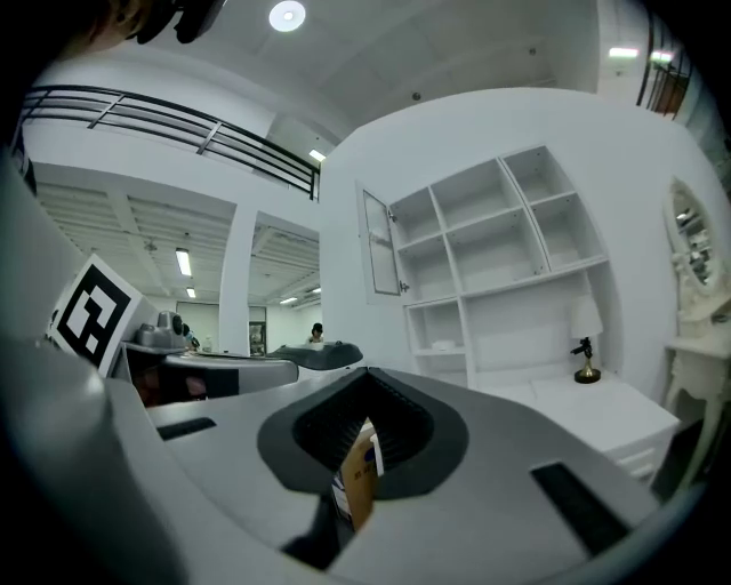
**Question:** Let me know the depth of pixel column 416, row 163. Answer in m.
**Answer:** ~1.25 meters

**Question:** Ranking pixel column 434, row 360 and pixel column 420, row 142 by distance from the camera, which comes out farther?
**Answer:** pixel column 420, row 142

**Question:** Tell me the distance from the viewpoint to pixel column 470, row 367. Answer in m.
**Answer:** ~0.69 meters

